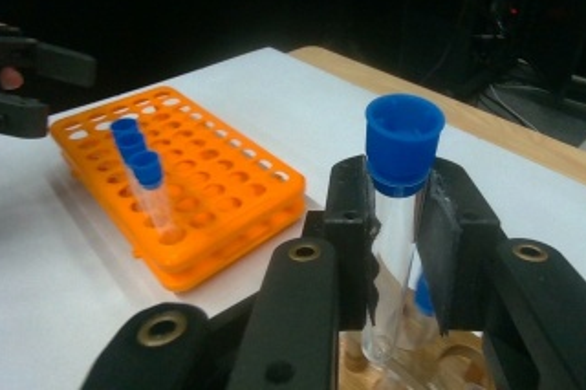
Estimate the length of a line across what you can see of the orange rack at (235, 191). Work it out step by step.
True size ≈ 12.6 cm
Edge pixels: (113, 219), (230, 129)
Size in pixels = √((230 − 113)² + (219 − 129)²) = 148 px
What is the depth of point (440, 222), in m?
0.081
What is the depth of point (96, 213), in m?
0.350
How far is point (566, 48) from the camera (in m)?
1.561
